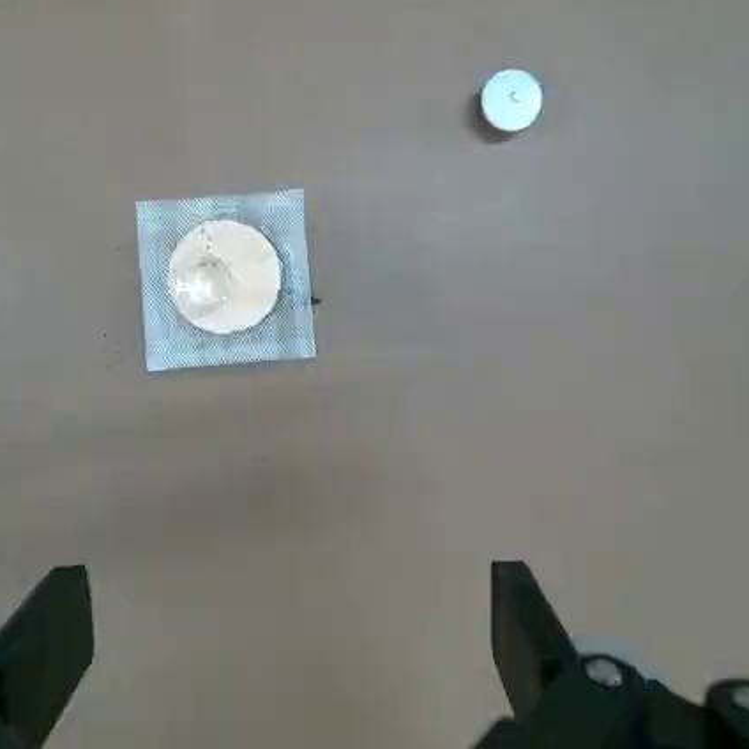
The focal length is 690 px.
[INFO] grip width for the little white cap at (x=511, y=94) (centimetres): 5.1
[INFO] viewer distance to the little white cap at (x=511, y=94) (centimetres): 58.7
